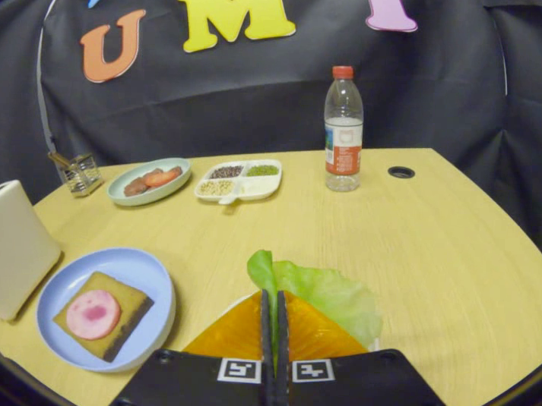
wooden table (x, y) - (436, 252)
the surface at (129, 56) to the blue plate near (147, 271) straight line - 83.9 cm.
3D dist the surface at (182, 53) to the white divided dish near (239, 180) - 55.8 cm.
